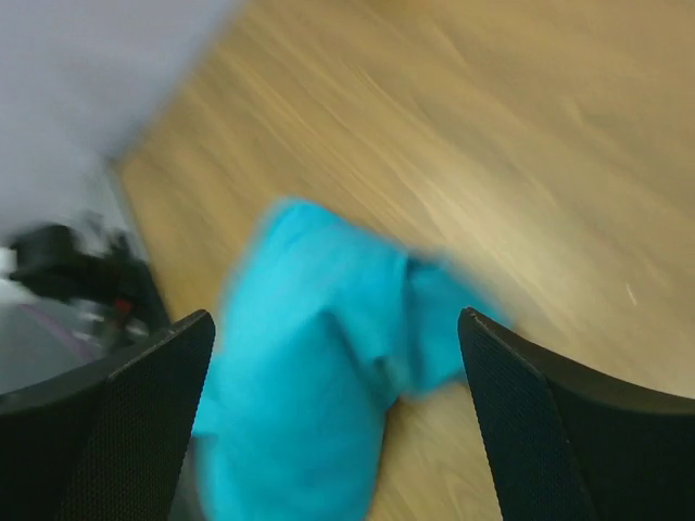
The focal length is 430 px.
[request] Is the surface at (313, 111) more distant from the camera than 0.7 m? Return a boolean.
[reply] false
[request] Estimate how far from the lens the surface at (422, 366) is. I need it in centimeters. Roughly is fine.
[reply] about 33 cm
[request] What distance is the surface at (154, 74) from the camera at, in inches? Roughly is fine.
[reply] about 28 in
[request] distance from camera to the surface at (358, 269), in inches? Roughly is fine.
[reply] about 14 in
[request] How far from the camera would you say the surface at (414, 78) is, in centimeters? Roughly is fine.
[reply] about 43 cm
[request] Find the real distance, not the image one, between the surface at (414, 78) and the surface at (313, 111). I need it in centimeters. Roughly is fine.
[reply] about 12 cm
